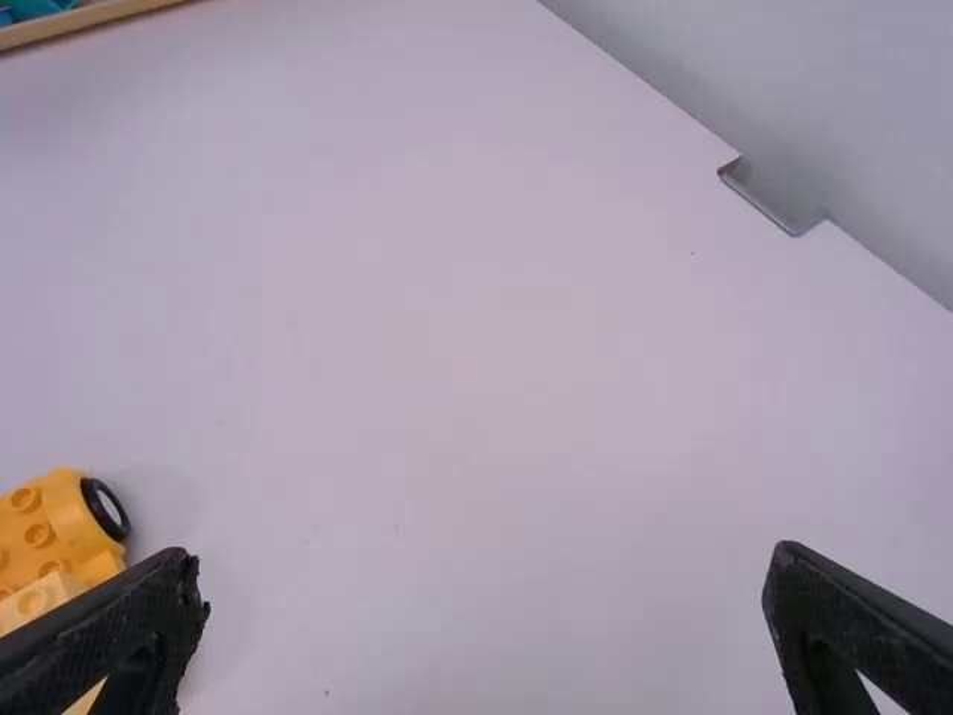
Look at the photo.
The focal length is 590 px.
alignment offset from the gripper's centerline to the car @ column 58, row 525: Left 15 cm, down 7 cm
